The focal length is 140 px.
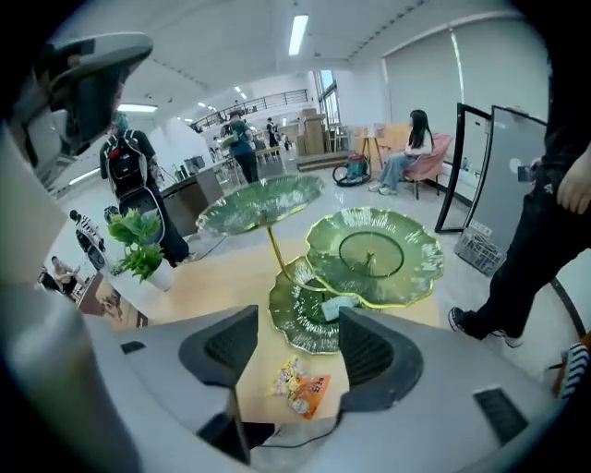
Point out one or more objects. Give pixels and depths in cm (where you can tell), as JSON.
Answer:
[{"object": "orange snack packet", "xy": [300, 386]}, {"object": "table", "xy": [208, 282], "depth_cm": 42.6}, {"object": "green leaf-shaped dish", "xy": [416, 268]}]

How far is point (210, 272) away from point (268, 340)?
336 millimetres

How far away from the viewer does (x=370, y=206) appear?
151.7cm

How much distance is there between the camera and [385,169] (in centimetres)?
155.4

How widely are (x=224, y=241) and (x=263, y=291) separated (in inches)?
53.45

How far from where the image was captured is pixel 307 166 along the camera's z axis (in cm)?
342.6

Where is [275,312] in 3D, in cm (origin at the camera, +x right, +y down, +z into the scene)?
(-4.7, 16.0, 28.2)

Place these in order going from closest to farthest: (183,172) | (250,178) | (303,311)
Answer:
(303,311) < (183,172) < (250,178)

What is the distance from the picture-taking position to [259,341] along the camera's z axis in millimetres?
263

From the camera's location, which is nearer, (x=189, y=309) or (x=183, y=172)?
(x=189, y=309)

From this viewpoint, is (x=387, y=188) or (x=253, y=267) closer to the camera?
(x=253, y=267)

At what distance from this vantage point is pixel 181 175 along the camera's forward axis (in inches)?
54.95

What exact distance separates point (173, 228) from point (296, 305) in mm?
1461

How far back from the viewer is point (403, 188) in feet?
5.75

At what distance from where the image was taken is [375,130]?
176.0 cm

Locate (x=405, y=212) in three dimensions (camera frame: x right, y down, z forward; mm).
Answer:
(1198, -297, 1311)

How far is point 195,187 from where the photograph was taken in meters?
1.21

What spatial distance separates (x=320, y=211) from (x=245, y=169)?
214.6 centimetres
